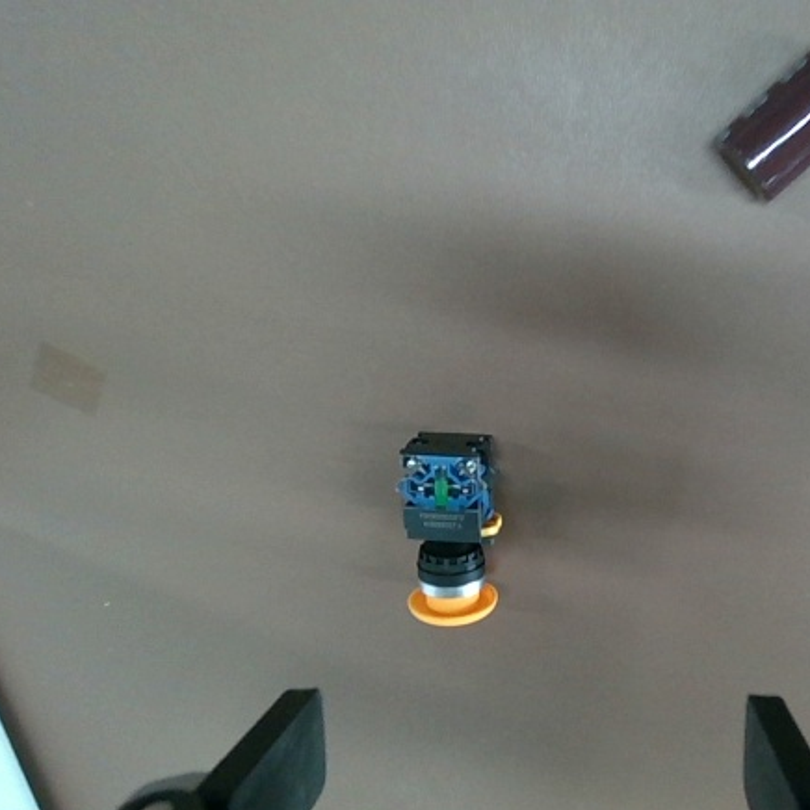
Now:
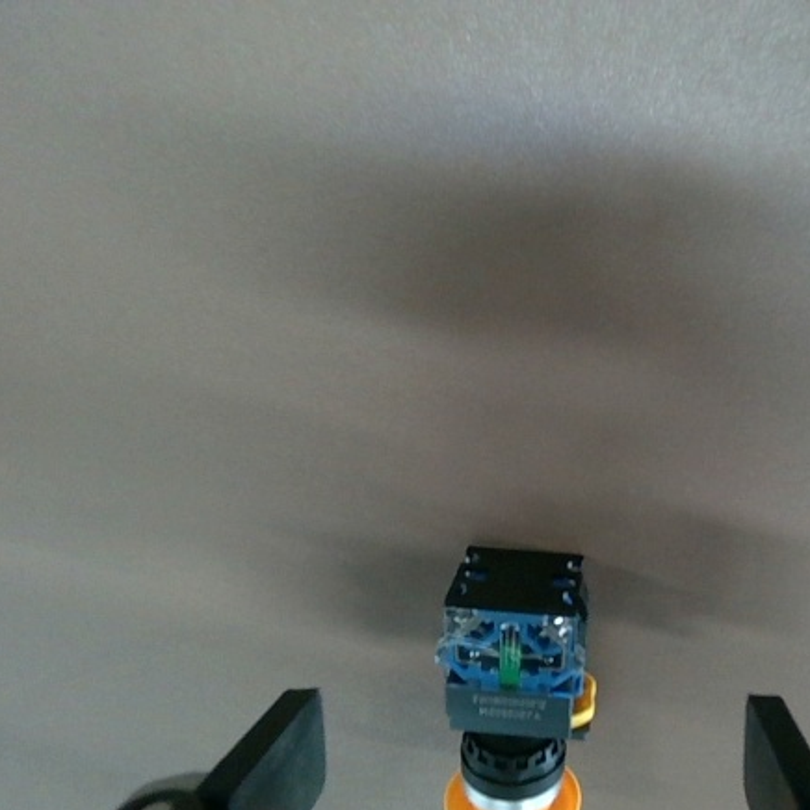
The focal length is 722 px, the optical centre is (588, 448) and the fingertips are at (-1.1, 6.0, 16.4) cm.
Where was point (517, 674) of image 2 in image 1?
[445, 498]
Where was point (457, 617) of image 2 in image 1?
[408, 463]
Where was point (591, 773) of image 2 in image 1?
[509, 592]
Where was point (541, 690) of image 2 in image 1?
[460, 508]
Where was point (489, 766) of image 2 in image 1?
[432, 564]
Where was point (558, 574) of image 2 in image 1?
[472, 442]
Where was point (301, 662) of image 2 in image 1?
[302, 526]
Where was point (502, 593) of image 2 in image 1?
[436, 448]
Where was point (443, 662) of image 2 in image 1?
[401, 492]
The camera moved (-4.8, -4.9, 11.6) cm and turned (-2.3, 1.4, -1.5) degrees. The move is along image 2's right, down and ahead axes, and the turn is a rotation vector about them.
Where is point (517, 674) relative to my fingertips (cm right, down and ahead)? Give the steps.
Match in image 1: (445, 498)
Lens distortion: small
With the camera's turn undone = (445, 498) rotated by (2.3, -1.4, 1.5) degrees = (426, 465)
Disparity in y = 465 − 674 = -209 px
Pixels from centre = 465 − 448 = 17 px
Depth = (focal length × move down − pixels from centre × move ahead) ÷ disparity = (722 × (-4.9) − 17 × 11.6) ÷ (-209) = (-3537.8 − 197.2) ÷ (-209) = -3735 ÷ (-209) = 17.9 cm
Right of the camera = (x − centre x) × depth ÷ focal length = (517 − 588) × 17.9 ÷ 722 = -1.8 cm
Down from the camera = (y − centre y) × depth ÷ focal length = (674 − 448) × 17.9 ÷ 722 = 5.6 cm
From the fingertips = (right, down, depth) − fingertips = (-1.8, 5.6, 17.9) − (-1.1, 6.0, 16.4) = (-0.7, -0.4, 1.5) cm
If I closed now, would that point be between the fingertips? no
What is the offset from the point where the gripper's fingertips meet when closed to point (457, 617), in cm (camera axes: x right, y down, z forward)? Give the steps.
Match in image 1: (408, 463)
Lens distortion: small
With the camera's turn undone = (408, 463) rotated by (2.3, -1.4, 1.5) degrees = (389, 429)
Disparity in y = 429 − 617 = -188 px
Pixels from centre = 429 − 448 = -19 px
Depth = (focal length × move down − pixels from centre × move ahead) ÷ disparity = (722 × (-4.9) − (-19) × 11.6) ÷ (-188) = (-3537.8 − (-220.4)) ÷ (-188) = -3317.4 ÷ (-188) = 17.6 cm
Right of the camera = (x − centre x) × depth ÷ focal length = (457 − 588) × 17.6 ÷ 722 = -3.2 cm
Down from the camera = (y − centre y) × depth ÷ focal length = (617 − 448) × 17.6 ÷ 722 = 4.1 cm
From the fingertips = (right, down, depth) − fingertips = (-3.2, 4.1, 17.6) − (-1.1, 6.0, 16.4) = (-2.1, -1.9, 1.2) cm
If I closed now, would that point be between the fingertips? no
